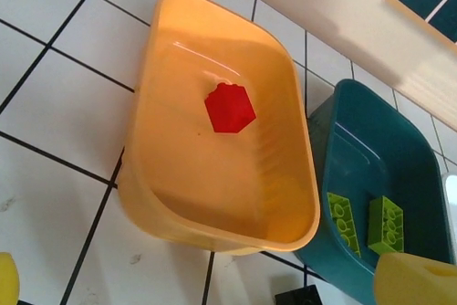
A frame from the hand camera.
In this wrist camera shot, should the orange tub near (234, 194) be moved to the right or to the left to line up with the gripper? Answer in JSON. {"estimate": "left"}
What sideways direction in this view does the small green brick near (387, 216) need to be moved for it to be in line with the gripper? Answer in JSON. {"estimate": "left"}
